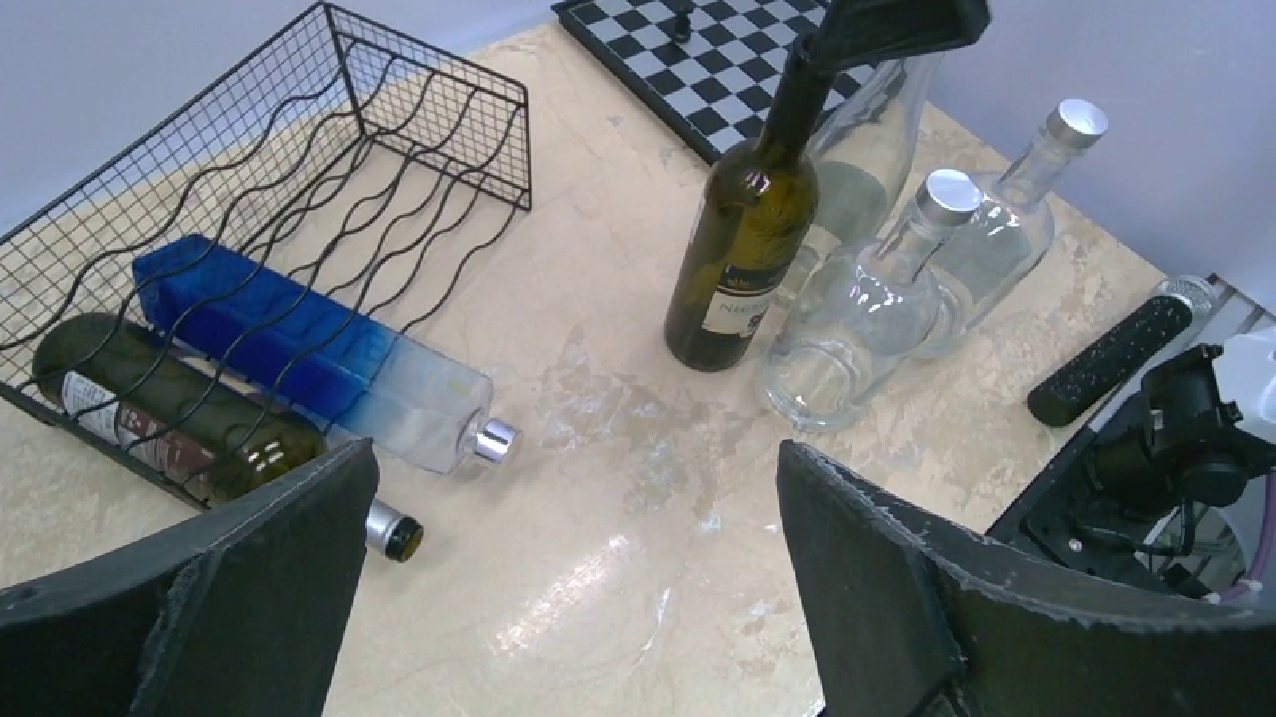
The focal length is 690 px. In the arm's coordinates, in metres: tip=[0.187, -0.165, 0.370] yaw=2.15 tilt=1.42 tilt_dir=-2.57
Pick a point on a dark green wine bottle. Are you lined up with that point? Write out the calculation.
Dark green wine bottle: pixel (758, 207)
Where the gripper would land if lowered vertically: (551, 673)
Offset right in the image ~ 0.112 m
Offset up in the image ~ 0.236 m
Image right, in the arm's axes = (cos(yaw), sin(yaw)) = (cos(2.15), sin(2.15)) = (-0.547, 0.837)
Image up, in the arm's axes = (-sin(yaw), cos(yaw)) = (-0.837, -0.547)
Move = offset right * image right + offset up * image up = 0.112 * (-0.547, 0.837) + 0.236 * (-0.837, -0.547) = (-0.259, -0.035) m
Target = tip + move = (0.187, -0.165) + (-0.259, -0.035) = (-0.072, -0.200) m
Distance to move = sqrt((-0.259)**2 + (-0.035)**2) = 0.261 m
Lined up (within 0.02 m)? 0.261 >= 0.02, so no
